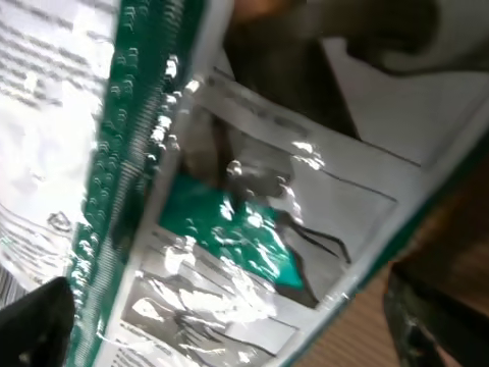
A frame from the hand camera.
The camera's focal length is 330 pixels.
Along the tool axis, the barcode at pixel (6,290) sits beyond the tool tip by 1.2 in.
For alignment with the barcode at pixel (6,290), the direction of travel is left.
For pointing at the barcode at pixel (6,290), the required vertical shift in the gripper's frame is down.
